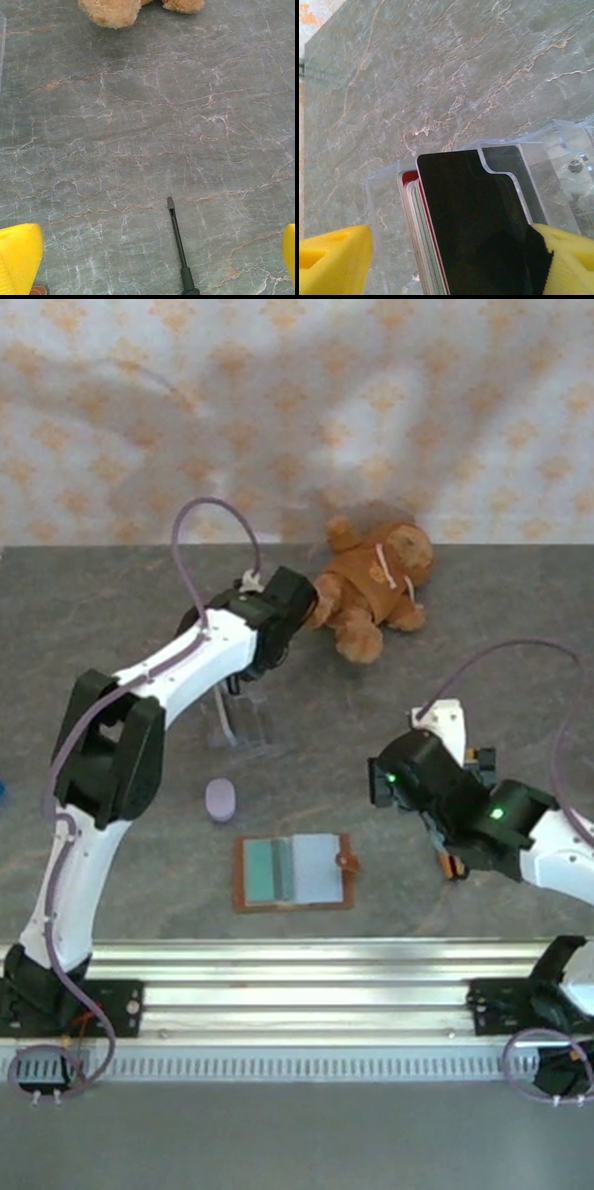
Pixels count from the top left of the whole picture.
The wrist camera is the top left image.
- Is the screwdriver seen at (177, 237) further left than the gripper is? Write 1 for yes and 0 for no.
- 0
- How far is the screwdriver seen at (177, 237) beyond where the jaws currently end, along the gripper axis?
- 9.9 cm.
